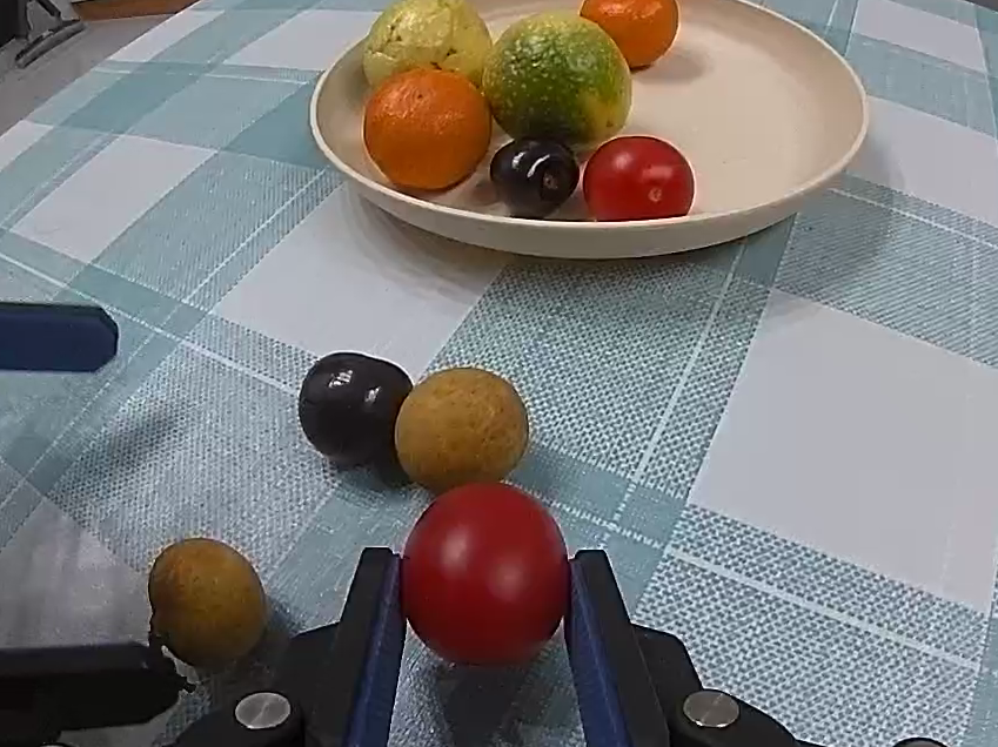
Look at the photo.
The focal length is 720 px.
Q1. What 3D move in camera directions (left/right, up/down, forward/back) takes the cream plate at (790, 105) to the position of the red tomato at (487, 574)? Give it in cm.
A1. left: 11.7 centimetres; down: 13.9 centimetres; back: 13.2 centimetres

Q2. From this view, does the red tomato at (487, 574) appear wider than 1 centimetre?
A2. yes

